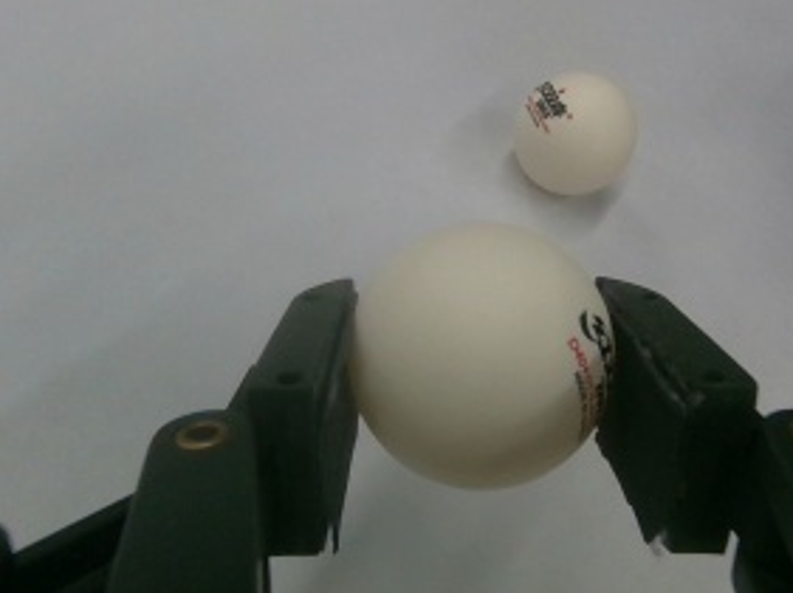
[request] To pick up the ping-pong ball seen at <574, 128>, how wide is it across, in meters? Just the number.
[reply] 0.037
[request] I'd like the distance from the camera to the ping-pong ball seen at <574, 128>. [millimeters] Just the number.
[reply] 187
